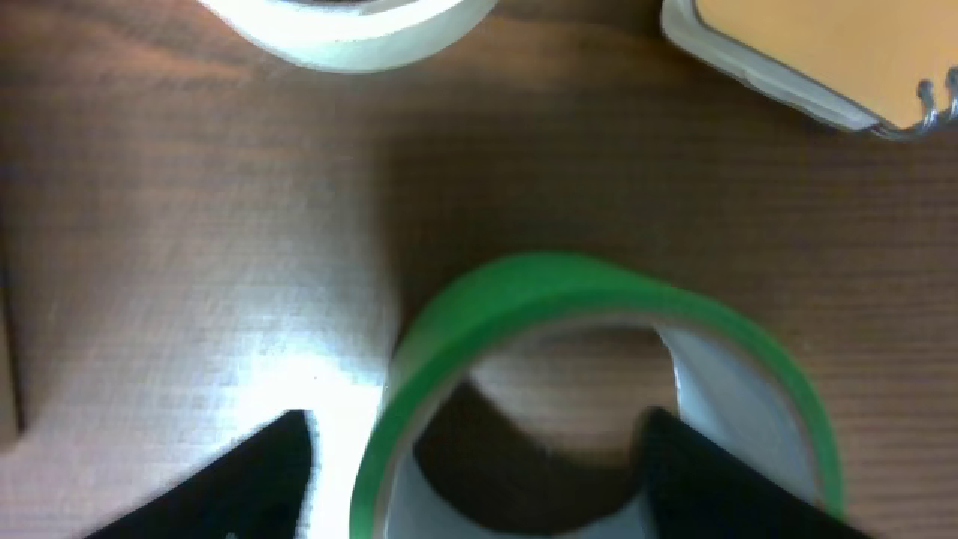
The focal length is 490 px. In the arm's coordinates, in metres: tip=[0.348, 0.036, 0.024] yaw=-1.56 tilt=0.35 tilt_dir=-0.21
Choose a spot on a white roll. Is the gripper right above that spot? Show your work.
White roll: at (334, 39)
Spot straight below the gripper: (463, 383)
Error right in the image ≈ -0.030 m
Error up in the image ≈ 0.084 m
Image right, in the arm's axes = (cos(yaw), sin(yaw)) = (cos(-1.56), sin(-1.56)) = (0.011, -1.000)
Image up, in the arm's axes = (-sin(yaw), cos(yaw)) = (1.000, 0.011)
Move = error right · image right + error up · image up = -0.030 · (0.011, -1.000) + 0.084 · (1.000, 0.011) = (0.084, 0.031) m
Target = tip + move = (0.348, 0.036) + (0.084, 0.031) = (0.432, 0.067) m
Length of the move = √(0.084² + 0.031²) = 0.090 m
Lined up (within 0.02 m)? 0.090 ≥ 0.02, so no
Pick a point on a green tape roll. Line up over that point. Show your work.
Green tape roll: at (750, 403)
Spot straight below the gripper: (463, 383)
Error right in the image ≈ 0.076 m
Error up in the image ≈ -0.004 m
Image right, in the arm's axes = (cos(yaw), sin(yaw)) = (cos(-1.56), sin(-1.56)) = (0.011, -1.000)
Image up, in the arm's axes = (-sin(yaw), cos(yaw)) = (1.000, 0.011)
Move = error right · image right + error up · image up = 0.076 · (0.011, -1.000) + (-0.004) · (1.000, 0.011) = (-0.003, -0.076) m
Target = tip + move = (0.348, 0.036) + (-0.003, -0.076) = (0.345, -0.040) m
Length of the move = √((-0.003)² + (-0.076)²) = 0.076 m
Lined up before moving (within 0.02 m)? 0.076 ≥ 0.02, so no
